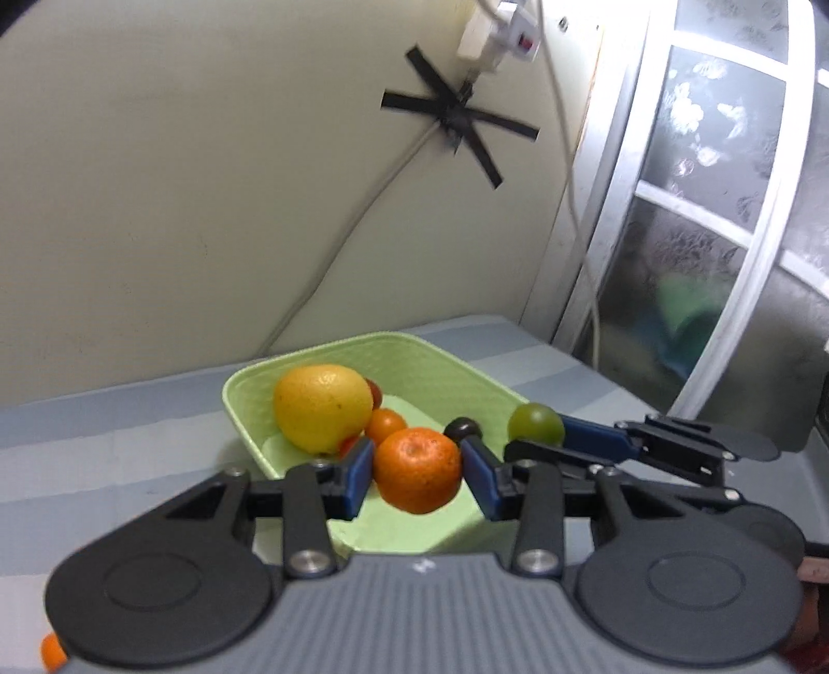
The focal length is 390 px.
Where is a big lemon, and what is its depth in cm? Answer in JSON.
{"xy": [323, 407], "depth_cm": 22.1}
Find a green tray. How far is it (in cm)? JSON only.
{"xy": [456, 376], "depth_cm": 30.4}
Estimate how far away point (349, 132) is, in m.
0.297
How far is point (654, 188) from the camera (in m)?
0.460
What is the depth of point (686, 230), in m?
0.438
